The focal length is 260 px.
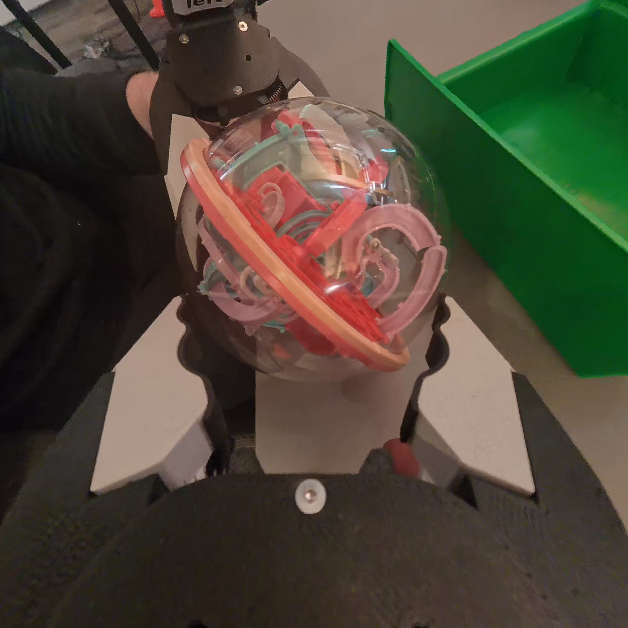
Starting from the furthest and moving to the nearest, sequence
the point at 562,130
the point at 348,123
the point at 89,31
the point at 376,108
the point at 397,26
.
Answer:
the point at 89,31 > the point at 397,26 > the point at 376,108 > the point at 562,130 > the point at 348,123

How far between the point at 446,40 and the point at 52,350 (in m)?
0.577

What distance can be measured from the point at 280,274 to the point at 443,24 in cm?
49.9

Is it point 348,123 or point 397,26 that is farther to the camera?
point 397,26

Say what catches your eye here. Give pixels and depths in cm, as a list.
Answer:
- maze ball [305, 238]: 10.5 cm
- green bin [527, 169]: 13.6 cm

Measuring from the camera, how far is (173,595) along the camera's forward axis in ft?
0.126

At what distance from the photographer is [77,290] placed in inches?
10.13

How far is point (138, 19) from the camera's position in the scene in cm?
251.4

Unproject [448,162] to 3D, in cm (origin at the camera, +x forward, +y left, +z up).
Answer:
(20.2, -10.3, 11.6)

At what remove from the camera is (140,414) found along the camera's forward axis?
0.223 ft

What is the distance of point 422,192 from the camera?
11.9cm

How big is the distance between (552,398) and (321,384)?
0.162m

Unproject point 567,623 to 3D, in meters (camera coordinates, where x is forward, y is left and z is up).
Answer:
(0.037, -0.036, -0.044)

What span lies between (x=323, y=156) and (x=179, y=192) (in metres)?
0.114

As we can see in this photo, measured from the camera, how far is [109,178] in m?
0.329

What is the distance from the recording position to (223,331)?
0.394ft

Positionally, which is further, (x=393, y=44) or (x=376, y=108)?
(x=376, y=108)

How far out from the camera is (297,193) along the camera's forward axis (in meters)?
0.108
